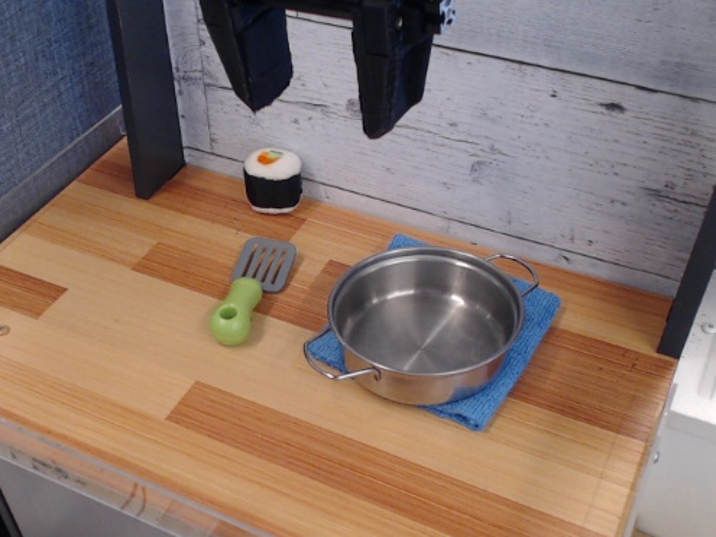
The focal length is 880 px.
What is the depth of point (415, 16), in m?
0.27
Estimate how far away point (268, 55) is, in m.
0.33
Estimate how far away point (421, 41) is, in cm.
29.6
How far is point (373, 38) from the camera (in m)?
0.28
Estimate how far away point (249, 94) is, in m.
0.33
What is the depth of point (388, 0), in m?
0.27
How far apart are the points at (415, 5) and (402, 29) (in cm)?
0.9
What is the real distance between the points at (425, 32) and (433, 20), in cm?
2.0
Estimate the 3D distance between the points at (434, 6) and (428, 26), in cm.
0.6
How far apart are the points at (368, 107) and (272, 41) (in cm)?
5.7
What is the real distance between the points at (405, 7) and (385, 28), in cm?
1.0
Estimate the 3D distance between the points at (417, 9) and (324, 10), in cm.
3.6
